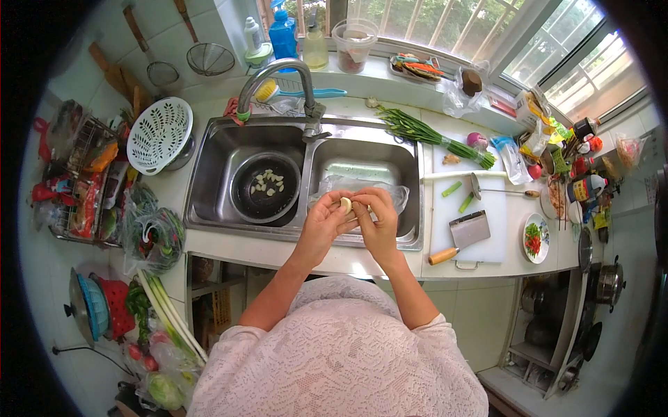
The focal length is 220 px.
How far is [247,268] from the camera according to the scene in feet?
3.948

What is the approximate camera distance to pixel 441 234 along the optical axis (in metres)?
0.594

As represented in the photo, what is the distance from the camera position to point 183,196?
1.897 feet

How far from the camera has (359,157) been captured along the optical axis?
0.786 metres

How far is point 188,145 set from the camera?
0.578 meters

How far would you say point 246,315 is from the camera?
33.1 cm

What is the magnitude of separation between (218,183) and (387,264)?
0.736m

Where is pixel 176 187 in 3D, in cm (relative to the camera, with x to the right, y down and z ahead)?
(-60.8, -11.6, 58.6)

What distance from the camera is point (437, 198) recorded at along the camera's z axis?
617 mm

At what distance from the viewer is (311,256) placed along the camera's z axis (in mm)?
322

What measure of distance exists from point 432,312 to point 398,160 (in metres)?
0.542

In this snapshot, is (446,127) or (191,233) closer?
(191,233)

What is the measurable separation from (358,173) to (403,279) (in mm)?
537

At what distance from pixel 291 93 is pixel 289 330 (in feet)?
1.926

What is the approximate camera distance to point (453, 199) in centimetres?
61.1

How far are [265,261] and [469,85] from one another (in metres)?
0.864

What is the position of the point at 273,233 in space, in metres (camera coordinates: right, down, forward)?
(-0.206, 0.039, 0.590)

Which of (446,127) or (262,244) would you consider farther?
(446,127)

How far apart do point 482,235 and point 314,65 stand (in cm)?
77.8

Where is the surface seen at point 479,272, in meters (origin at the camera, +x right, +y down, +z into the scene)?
(0.442, 0.177, 0.594)
